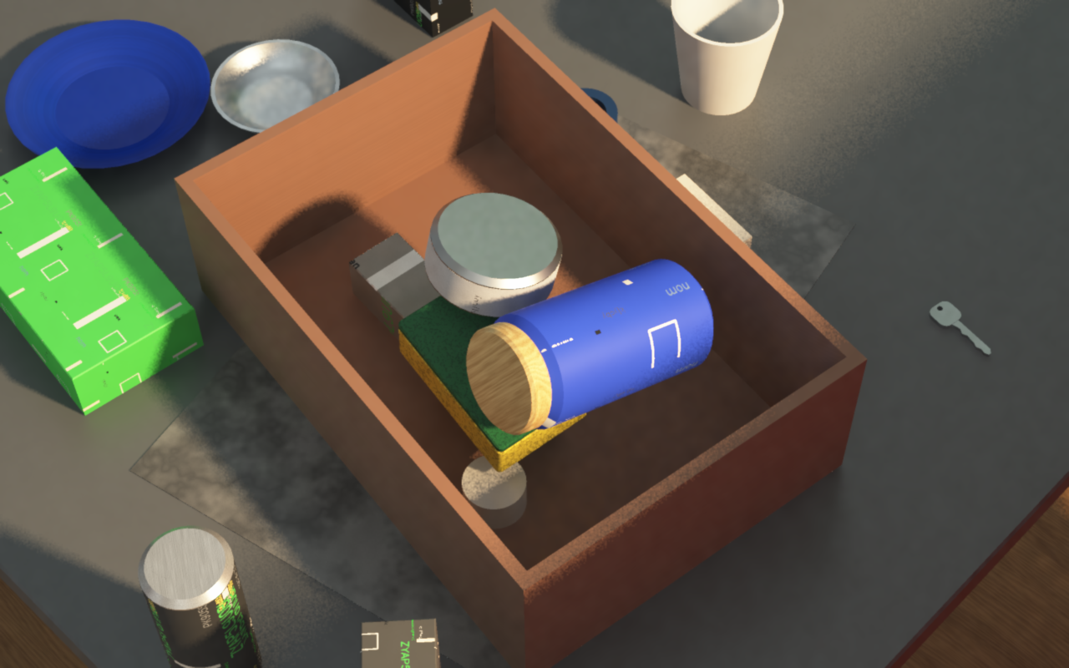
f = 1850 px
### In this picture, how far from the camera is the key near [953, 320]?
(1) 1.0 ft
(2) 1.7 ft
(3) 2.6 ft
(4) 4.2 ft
4

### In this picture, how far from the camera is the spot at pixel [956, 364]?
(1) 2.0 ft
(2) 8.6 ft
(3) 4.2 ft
3

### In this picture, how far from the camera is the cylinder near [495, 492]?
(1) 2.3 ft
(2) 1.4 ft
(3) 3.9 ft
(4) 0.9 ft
3

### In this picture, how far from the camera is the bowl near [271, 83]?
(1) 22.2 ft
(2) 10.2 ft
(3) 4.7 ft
3

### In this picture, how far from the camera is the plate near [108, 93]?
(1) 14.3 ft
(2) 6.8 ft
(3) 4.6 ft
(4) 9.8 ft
3

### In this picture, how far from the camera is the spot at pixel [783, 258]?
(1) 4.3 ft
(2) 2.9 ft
1

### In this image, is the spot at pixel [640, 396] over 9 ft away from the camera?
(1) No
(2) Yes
1

